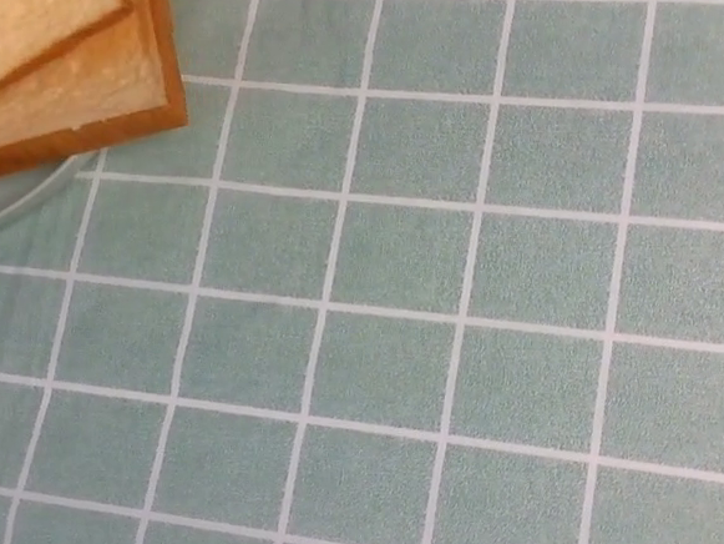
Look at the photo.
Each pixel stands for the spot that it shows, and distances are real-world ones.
**Question:** What's the length of the vector from the point at (x=388, y=307) to the point at (x=491, y=333)? Answer in a sentence.
**Answer:** My estimate is 4.0 centimetres.

**Question:** What depth does the camera see the point at (x=298, y=225) at? Tell me briefly.
**Answer:** Estimated at 43.0 centimetres.

**Question:** Depth to the point at (x=449, y=101), please. Tell me briefly.
**Answer:** Somewhere near 42.9 centimetres.

**Question:** Is the point at (x=441, y=141) less than 60 centimetres from the camera?
**Answer:** Yes.

**Question:** Is the point at (x=491, y=333) out past 80 centimetres from the camera?
**Answer:** No.

